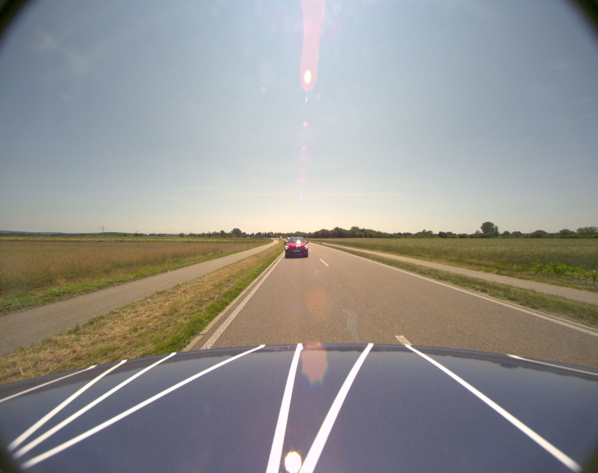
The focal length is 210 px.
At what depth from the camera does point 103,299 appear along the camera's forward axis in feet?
23.6

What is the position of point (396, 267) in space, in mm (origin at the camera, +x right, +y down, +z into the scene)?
(4912, 1447, 10689)

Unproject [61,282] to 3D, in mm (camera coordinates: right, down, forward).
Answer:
(-9418, 1729, 8280)

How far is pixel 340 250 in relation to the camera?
79.0 ft

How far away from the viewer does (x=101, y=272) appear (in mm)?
10253

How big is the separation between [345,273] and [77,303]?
31.3 feet

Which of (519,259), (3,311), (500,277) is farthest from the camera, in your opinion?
(519,259)

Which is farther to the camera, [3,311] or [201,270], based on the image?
[201,270]

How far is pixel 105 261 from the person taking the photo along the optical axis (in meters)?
11.3

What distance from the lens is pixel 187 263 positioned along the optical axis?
15.8 meters

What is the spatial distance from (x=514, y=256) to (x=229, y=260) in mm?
21312

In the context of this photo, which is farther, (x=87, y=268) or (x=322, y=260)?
(x=322, y=260)

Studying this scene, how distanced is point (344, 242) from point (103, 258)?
44214 millimetres

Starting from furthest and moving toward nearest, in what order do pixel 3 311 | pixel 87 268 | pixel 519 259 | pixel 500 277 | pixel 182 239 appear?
pixel 182 239, pixel 519 259, pixel 500 277, pixel 87 268, pixel 3 311

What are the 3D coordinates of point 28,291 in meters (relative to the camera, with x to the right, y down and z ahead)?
(-10.77, 2.10, 8.34)

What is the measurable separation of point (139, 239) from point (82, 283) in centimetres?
7343

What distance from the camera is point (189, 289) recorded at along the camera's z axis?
24.5ft

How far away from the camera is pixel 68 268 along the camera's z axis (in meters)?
8.92

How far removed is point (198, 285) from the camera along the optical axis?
27.5 ft

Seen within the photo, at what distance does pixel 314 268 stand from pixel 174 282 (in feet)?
22.3

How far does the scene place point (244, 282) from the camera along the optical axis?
7.59 meters

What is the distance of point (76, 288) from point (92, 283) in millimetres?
1194

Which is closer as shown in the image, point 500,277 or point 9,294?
point 9,294
